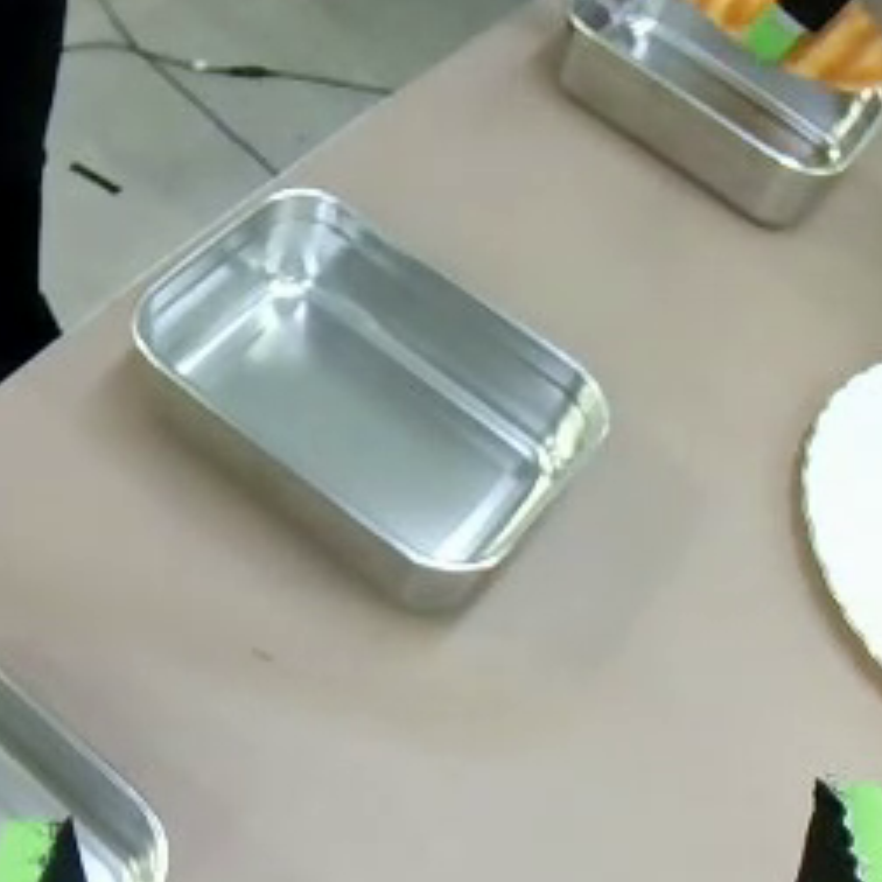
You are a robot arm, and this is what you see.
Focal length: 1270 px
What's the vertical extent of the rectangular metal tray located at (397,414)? Approximately 5.4cm
